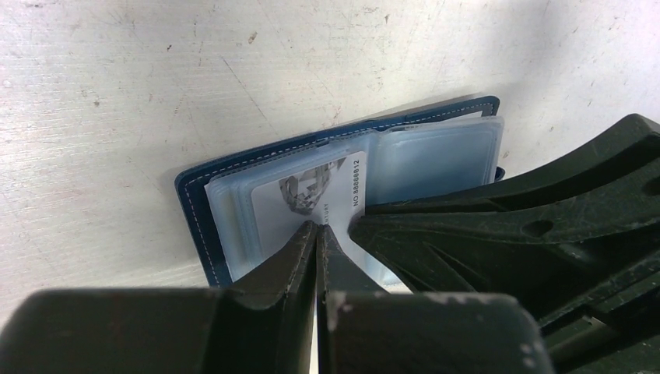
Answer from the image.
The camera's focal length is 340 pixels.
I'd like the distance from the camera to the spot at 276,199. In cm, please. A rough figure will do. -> 14 cm
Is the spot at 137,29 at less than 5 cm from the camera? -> no
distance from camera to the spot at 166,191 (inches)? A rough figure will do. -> 5 in
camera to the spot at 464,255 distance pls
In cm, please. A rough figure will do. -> 14 cm
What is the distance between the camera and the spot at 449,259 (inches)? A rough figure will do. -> 6 in
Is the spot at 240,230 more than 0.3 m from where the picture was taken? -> no
